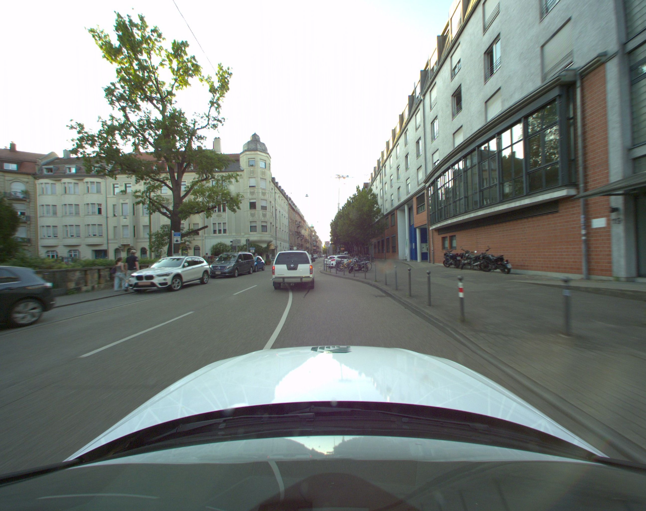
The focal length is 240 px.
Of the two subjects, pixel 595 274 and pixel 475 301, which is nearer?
pixel 475 301

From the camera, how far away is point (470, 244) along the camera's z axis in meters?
15.8

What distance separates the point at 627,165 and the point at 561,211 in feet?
7.22

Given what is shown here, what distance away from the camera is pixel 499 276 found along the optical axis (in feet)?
35.3

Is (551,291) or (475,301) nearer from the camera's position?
(475,301)

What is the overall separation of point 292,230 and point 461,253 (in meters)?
57.8

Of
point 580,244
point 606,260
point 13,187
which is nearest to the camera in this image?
point 606,260

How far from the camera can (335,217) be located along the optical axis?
59.2m

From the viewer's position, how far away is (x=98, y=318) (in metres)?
6.27

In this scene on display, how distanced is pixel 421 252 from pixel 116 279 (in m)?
24.5

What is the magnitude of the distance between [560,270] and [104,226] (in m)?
56.4

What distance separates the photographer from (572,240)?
907cm

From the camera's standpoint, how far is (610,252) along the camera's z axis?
7841mm

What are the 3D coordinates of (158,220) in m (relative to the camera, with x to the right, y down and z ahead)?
(-28.36, -5.47, 40.48)

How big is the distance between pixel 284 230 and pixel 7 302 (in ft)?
172

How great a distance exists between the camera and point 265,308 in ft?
23.6

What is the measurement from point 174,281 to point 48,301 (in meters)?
4.84

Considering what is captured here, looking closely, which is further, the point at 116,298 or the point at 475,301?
the point at 116,298

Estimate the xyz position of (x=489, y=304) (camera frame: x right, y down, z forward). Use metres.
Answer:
(4.11, 1.26, 6.14)

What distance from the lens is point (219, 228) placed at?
40643 mm

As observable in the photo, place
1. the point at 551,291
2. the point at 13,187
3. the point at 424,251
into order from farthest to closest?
the point at 13,187
the point at 424,251
the point at 551,291

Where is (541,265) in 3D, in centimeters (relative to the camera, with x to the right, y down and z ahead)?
(926, 47, 1048)

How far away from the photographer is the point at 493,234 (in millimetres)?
13451
